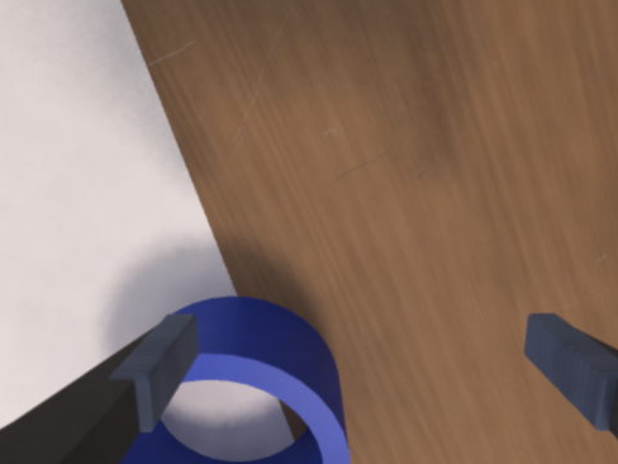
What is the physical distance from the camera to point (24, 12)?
15.4cm

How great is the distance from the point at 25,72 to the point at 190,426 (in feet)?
0.529

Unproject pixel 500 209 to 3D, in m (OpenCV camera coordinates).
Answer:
(0.081, -0.010, 0.171)

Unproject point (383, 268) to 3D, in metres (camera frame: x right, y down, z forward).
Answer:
(0.032, 0.015, 0.177)

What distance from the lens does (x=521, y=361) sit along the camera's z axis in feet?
0.618

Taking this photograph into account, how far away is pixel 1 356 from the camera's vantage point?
0.608ft

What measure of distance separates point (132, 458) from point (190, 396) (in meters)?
0.033

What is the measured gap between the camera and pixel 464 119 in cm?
16.3

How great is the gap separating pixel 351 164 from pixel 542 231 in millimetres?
88

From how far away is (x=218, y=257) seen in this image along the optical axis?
0.175 meters

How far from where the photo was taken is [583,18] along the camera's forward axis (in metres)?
0.154

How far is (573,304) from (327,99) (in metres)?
0.142

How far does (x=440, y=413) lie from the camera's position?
195 millimetres

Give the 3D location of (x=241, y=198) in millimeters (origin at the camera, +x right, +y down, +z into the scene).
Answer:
(-27, -14, 170)

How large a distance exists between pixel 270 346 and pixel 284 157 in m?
0.073

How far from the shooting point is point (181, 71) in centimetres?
15.9

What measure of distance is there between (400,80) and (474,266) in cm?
8.4

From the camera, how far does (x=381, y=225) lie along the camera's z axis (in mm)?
173
